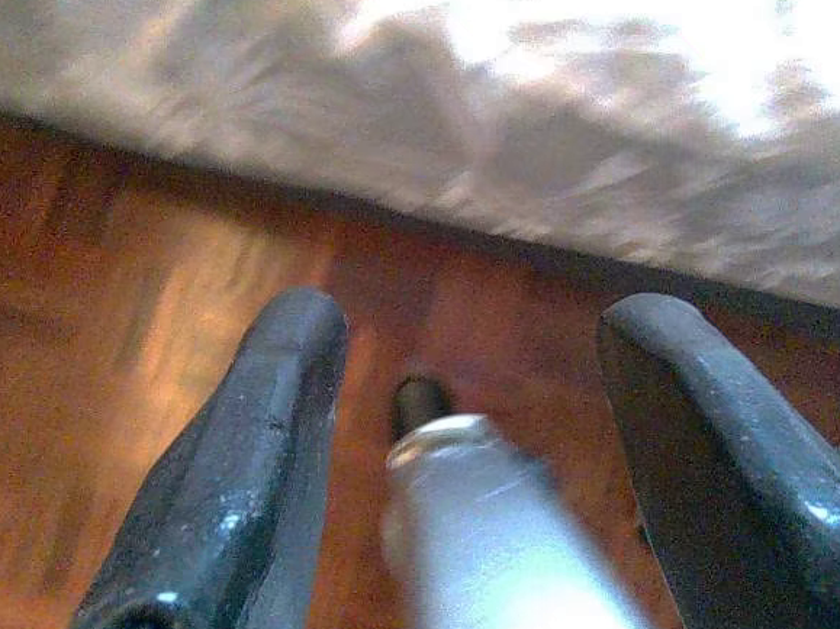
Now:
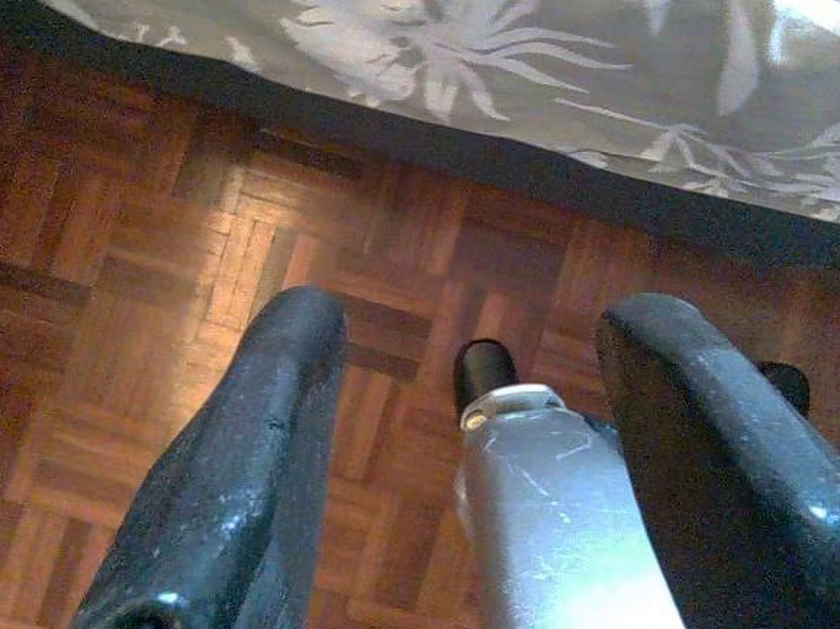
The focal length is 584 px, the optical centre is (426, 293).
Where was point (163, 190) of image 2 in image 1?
[32, 232]
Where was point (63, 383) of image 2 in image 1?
out of view
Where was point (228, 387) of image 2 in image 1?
on the gripper
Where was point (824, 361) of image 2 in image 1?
hidden
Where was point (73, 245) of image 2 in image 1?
out of view
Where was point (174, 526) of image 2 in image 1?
on the gripper
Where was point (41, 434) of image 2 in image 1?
out of view
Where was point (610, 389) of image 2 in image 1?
on the gripper
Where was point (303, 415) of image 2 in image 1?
on the gripper
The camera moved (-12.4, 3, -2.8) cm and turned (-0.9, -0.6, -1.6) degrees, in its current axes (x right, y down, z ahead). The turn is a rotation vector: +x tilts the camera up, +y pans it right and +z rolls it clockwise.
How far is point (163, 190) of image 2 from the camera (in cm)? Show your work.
Same point in image 1: (32, 232)
Lens distortion: small
Corrected for the turn = (32, 232) rotated by (0.9, 0.6, 1.6) degrees = (42, 212)
Parallax in x = 42 - 163 = -121 px
Pixels from centre = 42 - 426 = -384 px
Depth = (focal length × move right - pixels from centre × move ahead) / parallax = (584 × (-12.4) - (-384) × (-2.8)) / (-121) = (-7241.6 - 1075.2) / (-121) = -8316.8 / (-121) = 68.7 cm
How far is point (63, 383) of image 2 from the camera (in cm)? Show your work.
Same point in image 1: out of view, so can't triangulate
Depth ≈ 67.8 cm
